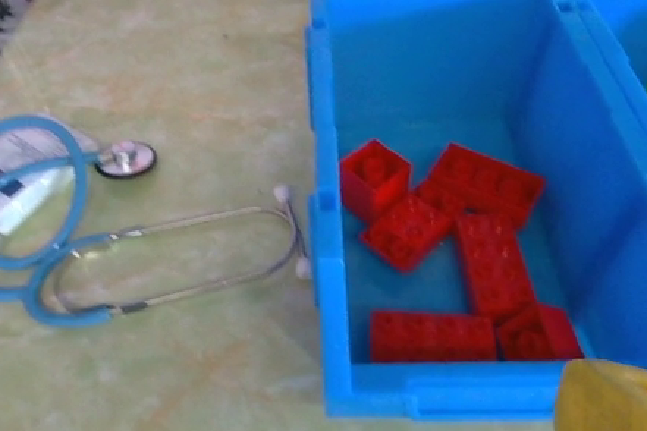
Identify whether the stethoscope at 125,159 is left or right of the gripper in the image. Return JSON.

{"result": "left"}

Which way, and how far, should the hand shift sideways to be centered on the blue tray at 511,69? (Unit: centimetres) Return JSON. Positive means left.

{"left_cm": -16.1}

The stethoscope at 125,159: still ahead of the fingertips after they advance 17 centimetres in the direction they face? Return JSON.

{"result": true}

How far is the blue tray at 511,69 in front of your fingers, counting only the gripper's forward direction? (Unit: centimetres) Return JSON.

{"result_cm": 30.5}

